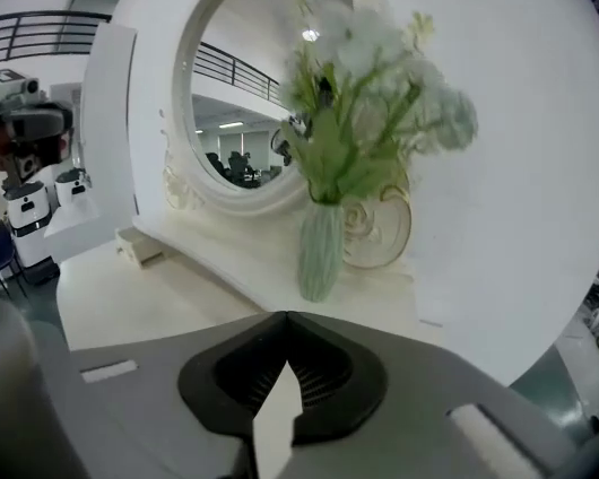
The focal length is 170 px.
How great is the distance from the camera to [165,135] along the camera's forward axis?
397mm

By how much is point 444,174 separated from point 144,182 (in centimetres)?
102.4

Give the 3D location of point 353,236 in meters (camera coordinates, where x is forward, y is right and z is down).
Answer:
(0.261, 0.083, -0.004)

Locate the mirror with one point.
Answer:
(255,89)

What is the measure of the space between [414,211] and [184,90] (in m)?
0.645

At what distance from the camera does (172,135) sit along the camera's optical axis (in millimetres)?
380

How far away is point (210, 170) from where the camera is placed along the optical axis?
1.264ft

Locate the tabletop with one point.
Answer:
[152,304]

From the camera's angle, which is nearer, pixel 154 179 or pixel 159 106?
pixel 159 106

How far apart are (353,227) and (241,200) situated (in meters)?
0.230

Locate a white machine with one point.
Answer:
[24,157]

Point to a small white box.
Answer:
[141,244]

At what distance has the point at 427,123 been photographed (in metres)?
0.168

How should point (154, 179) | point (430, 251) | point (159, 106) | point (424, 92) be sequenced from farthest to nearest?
point (154, 179) > point (159, 106) > point (430, 251) > point (424, 92)

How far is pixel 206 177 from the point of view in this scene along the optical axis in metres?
0.386

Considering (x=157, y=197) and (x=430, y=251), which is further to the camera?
(x=157, y=197)

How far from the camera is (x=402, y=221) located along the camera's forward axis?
234mm

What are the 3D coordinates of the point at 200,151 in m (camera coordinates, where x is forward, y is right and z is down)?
(0.390, -0.272, -0.238)

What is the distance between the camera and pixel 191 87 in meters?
0.315

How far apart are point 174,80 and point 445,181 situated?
0.701m

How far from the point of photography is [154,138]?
17.40 inches
